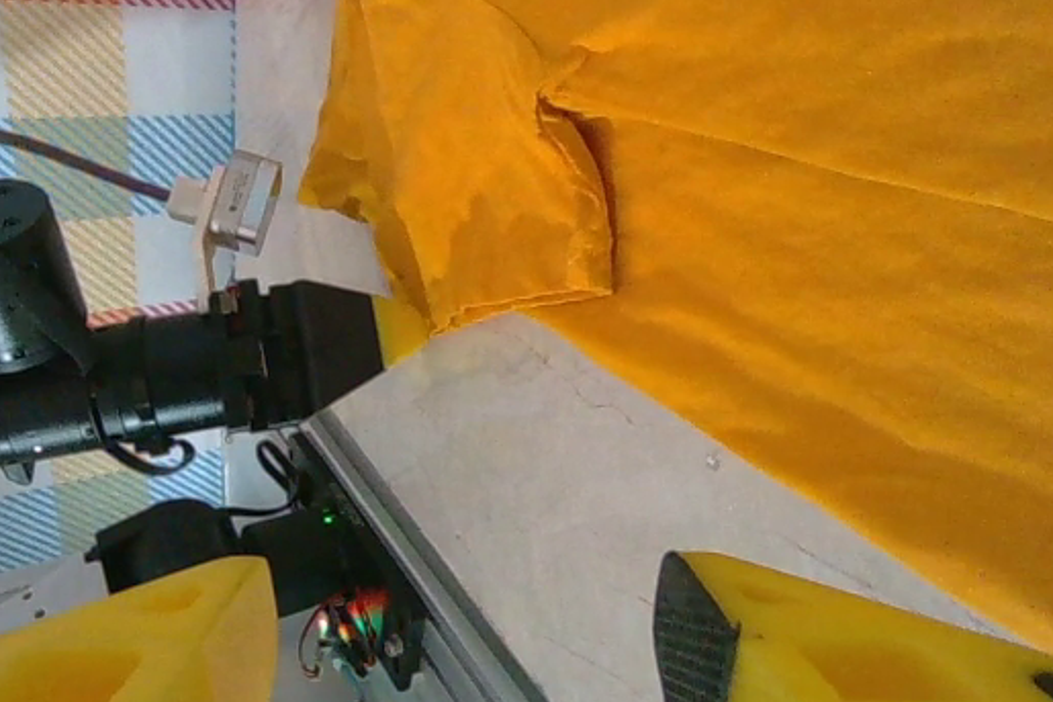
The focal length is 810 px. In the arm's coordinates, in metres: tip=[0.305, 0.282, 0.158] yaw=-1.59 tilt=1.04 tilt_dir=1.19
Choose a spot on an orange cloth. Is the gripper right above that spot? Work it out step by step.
Orange cloth: at (796, 39)
Going straight down, the gripper lands at: (1042, 400)
Gap right in the image ≈ -0.061 m
Gap up in the image ≈ 0.081 m
Image right, in the arm's axes = (cos(yaw), sin(yaw)) = (cos(-1.59), sin(-1.59)) = (-0.019, -1.000)
Image up, in the arm's axes = (-sin(yaw), cos(yaw)) = (1.000, -0.019)
Move = gap right * image right + gap up * image up = -0.061 * (-0.019, -1.000) + 0.081 * (1.000, -0.019) = (0.082, 0.059) m
Goal = tip + move = (0.305, 0.282) + (0.082, 0.059) = (0.387, 0.341) m
Length of the move = sqrt(0.082^2 + 0.059^2) = 0.101 m
Lined up (within 0.02 m)? 0.101 >= 0.02, so no
